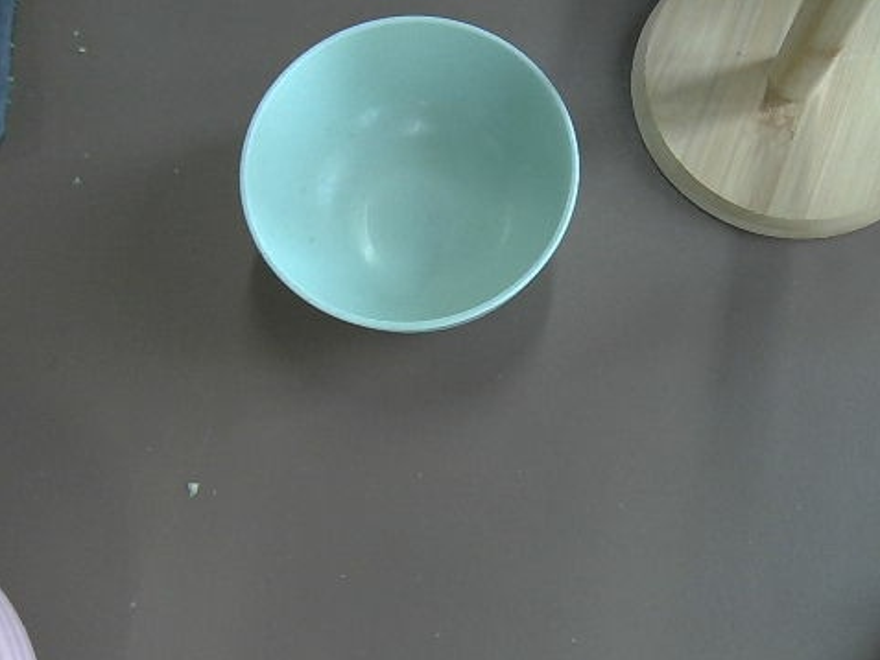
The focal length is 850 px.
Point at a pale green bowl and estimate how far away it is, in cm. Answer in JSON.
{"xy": [410, 150], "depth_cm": 38.8}
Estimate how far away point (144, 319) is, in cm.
38.3
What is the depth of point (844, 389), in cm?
37.5
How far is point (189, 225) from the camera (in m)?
0.394
